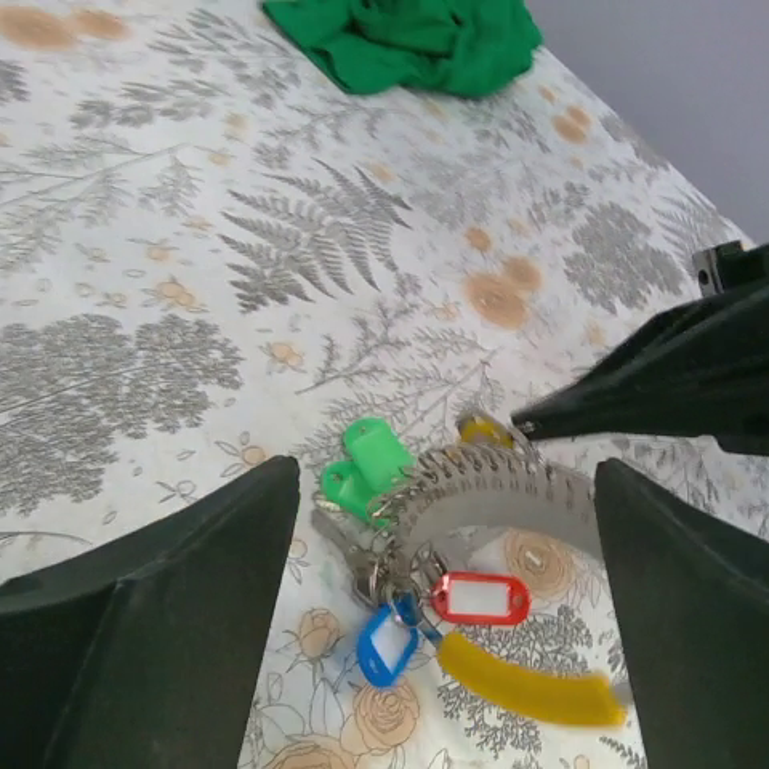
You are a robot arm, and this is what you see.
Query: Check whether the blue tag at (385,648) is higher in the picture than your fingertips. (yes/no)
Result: No.
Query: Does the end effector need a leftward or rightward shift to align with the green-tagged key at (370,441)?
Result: Left.
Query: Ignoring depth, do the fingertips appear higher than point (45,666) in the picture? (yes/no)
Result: Yes.
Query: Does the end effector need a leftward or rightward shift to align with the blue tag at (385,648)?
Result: Left.
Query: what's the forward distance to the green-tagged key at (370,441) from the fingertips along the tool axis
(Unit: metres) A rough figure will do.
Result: Around 0.07 metres.
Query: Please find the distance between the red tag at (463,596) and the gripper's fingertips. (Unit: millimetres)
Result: Around 144 millimetres.
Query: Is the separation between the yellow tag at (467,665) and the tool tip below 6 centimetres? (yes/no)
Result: No.
